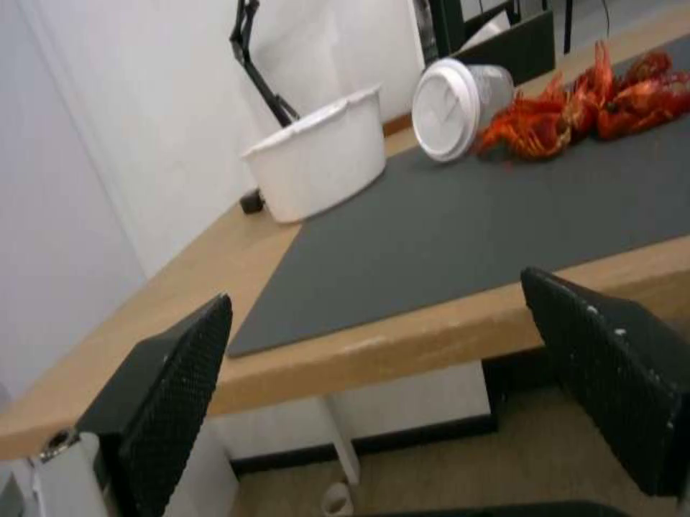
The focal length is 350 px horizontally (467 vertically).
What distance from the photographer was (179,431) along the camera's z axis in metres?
0.082

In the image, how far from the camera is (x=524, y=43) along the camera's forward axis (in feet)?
2.094

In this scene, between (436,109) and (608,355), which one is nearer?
(608,355)

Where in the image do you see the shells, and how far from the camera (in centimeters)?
(575,115), 32.0 centimeters

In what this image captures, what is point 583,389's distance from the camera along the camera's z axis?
95mm

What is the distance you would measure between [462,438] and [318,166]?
37.19 inches

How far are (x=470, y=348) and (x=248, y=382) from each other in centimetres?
14.2

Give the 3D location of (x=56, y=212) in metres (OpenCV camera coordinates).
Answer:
(-0.691, -0.093, 0.824)

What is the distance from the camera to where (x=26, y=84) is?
807mm

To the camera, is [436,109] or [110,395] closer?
[110,395]

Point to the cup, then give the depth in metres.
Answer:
(456, 104), 0.390 metres

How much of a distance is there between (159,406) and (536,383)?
132.0 centimetres

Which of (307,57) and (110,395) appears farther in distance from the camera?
(307,57)

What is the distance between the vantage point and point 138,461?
0.219 ft

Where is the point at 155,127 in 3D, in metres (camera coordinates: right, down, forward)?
(-0.474, -0.258, 0.867)

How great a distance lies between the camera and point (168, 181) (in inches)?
35.69

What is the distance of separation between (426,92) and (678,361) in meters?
0.380

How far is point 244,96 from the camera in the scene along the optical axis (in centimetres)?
82.0

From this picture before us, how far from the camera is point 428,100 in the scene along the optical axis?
415mm
